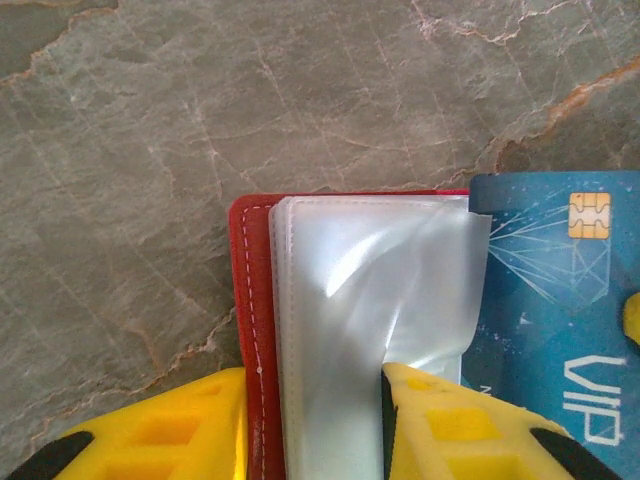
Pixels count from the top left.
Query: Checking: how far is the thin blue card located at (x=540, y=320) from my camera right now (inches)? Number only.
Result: 3.8
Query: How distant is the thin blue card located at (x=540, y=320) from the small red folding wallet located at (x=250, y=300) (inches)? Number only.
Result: 2.8
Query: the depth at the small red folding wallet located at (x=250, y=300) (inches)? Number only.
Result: 3.6
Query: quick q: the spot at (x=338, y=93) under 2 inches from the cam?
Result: no
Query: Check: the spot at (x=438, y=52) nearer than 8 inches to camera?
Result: yes
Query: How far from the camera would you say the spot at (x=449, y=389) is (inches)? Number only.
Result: 3.0
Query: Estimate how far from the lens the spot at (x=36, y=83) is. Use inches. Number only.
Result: 3.5
